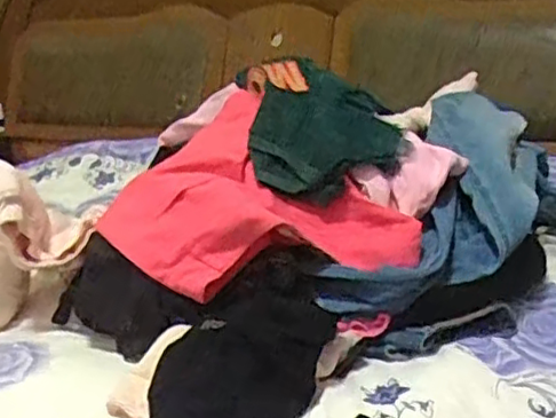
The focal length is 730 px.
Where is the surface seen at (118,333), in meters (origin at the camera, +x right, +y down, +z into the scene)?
(-0.192, 0.150, 0.888)

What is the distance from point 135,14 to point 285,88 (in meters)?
1.300

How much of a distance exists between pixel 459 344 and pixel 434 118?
0.424 m

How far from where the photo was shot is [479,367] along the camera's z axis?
802 millimetres

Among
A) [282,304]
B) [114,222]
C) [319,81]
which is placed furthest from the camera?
[319,81]

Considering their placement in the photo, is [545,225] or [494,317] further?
[545,225]

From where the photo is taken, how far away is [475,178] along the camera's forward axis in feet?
3.214

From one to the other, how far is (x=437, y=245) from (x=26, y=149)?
81.15 inches

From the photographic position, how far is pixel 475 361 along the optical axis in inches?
32.04

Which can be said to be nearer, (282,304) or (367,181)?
(282,304)

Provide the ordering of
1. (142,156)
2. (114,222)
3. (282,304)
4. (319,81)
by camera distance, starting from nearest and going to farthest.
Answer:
(282,304) → (114,222) → (319,81) → (142,156)

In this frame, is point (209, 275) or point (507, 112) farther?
point (507, 112)

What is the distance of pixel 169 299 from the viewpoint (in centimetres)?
83.5

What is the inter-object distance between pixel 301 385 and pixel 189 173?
30.5 centimetres

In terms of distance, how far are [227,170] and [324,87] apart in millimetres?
212

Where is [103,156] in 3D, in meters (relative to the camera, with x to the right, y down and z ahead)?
(-0.423, -0.127, 1.800)

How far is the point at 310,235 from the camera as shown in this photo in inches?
35.39

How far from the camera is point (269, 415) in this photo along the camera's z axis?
753mm

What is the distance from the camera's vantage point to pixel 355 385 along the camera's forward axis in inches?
30.94

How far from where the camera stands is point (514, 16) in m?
1.564

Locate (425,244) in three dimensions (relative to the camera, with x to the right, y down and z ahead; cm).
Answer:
(18.7, 4.5, 92.8)

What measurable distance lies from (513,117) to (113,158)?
3.282 feet

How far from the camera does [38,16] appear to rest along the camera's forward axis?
7.817 ft
